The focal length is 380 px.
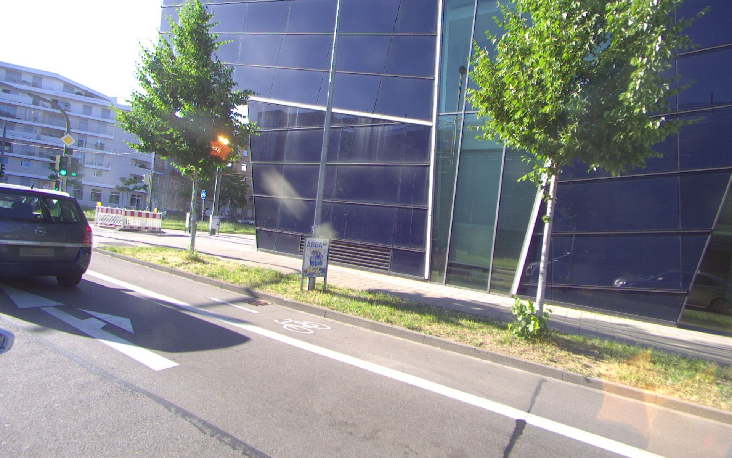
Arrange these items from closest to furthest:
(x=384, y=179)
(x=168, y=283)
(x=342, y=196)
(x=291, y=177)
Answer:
(x=168, y=283) < (x=384, y=179) < (x=342, y=196) < (x=291, y=177)

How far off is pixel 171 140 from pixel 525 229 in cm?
1048

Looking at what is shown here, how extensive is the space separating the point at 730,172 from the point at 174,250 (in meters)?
15.7

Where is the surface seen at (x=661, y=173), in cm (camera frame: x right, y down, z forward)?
(705, -152, 903)

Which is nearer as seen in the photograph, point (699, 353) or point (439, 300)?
point (699, 353)

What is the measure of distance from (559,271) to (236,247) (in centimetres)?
1303

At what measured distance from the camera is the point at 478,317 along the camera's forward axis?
7977 millimetres

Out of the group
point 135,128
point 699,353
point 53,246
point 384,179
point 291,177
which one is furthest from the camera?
point 291,177

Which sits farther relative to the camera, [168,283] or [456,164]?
[456,164]

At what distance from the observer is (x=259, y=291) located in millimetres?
8262

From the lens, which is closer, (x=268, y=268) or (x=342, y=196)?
(x=268, y=268)

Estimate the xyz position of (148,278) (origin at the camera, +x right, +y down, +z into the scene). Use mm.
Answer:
(-5019, 870, 8634)

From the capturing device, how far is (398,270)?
12530 millimetres

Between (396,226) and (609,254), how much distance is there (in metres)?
6.06

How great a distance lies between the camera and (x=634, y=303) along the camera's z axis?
917cm

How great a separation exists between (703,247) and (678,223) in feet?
2.38

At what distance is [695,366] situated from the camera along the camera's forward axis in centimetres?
574

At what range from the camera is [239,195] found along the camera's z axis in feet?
252

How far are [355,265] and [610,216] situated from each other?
25.6 ft

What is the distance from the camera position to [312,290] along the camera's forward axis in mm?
8861

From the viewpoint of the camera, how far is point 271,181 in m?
15.9

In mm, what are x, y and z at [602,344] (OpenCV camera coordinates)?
(4123, 1769, 6592)

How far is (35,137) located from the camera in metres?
63.8
